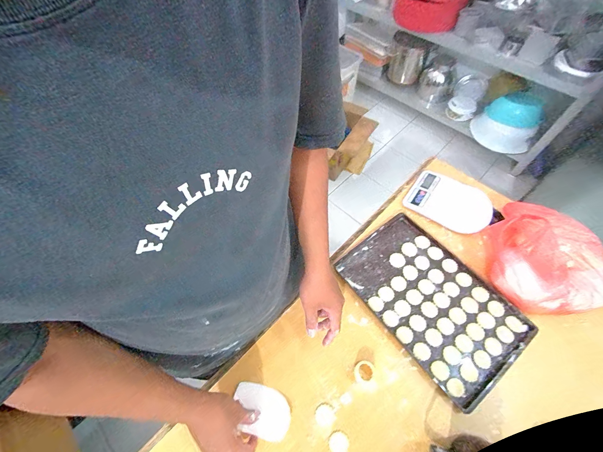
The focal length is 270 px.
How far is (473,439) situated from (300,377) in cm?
32.9

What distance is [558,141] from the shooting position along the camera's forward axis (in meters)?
1.471

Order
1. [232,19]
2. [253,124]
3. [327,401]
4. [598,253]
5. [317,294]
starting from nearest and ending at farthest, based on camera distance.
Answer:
[232,19], [253,124], [317,294], [327,401], [598,253]

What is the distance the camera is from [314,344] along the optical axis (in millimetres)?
577

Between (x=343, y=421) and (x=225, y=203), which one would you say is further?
(x=343, y=421)

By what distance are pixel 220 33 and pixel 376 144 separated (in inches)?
70.41

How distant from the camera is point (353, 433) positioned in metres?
0.500

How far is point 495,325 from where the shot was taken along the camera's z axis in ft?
1.918

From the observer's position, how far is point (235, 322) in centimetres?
34.0

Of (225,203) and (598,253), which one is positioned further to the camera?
(598,253)

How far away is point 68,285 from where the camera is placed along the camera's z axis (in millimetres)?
172

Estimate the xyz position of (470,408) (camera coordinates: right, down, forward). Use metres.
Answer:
(0.321, 0.347, 0.516)

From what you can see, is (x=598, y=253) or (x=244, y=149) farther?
(x=598, y=253)

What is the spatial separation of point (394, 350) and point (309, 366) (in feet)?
0.586

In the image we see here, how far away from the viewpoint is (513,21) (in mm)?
1325

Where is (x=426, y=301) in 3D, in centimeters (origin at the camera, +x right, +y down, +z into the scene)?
(28.0, 16.9, 61.0)

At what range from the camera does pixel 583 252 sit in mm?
602

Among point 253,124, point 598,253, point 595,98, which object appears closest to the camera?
point 253,124

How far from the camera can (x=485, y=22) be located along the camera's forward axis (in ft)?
4.516

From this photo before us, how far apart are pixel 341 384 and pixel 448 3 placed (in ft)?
6.141

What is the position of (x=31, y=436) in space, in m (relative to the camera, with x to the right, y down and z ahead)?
(-0.573, 0.448, 0.577)

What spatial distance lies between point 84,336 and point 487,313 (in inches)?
28.58
